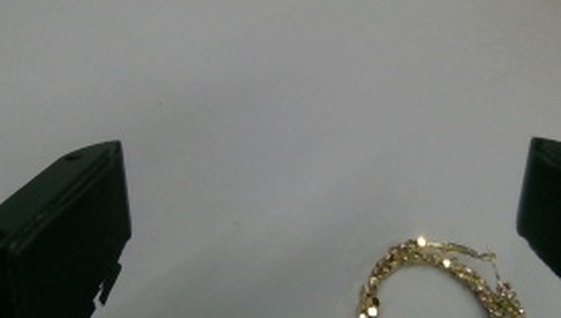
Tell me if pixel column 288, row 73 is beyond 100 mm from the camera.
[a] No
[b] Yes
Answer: b
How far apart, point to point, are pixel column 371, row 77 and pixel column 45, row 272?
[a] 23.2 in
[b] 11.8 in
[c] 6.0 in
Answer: c
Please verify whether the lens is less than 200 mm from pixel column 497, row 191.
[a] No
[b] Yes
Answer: b
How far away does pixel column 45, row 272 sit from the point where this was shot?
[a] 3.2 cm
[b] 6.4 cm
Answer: b
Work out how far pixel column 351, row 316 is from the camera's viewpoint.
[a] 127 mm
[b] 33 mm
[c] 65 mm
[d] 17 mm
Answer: a
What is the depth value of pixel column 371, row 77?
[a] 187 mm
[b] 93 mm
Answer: a
